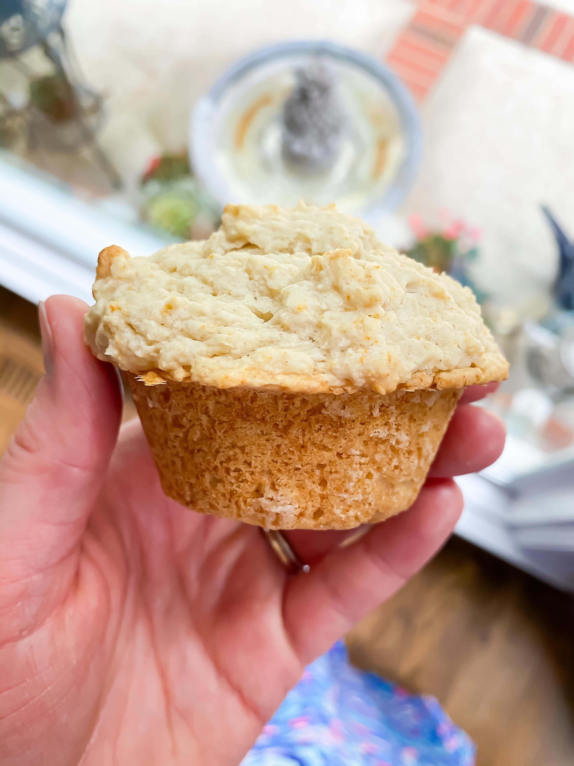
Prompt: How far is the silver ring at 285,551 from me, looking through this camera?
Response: About 17.2 centimetres.

